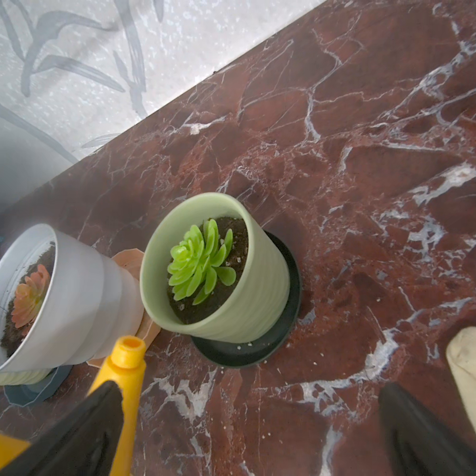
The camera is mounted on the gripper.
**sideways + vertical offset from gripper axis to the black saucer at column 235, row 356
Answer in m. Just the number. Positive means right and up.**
(-0.014, -0.116)

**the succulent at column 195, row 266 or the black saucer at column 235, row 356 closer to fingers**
succulent

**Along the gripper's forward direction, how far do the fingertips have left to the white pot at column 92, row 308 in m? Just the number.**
0.132

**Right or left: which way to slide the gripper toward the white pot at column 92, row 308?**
left

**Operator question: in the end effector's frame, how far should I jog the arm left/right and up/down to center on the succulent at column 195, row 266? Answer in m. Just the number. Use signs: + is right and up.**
(-0.043, -0.023)

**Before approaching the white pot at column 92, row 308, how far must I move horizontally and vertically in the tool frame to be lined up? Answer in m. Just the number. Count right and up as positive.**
(-0.147, -0.077)

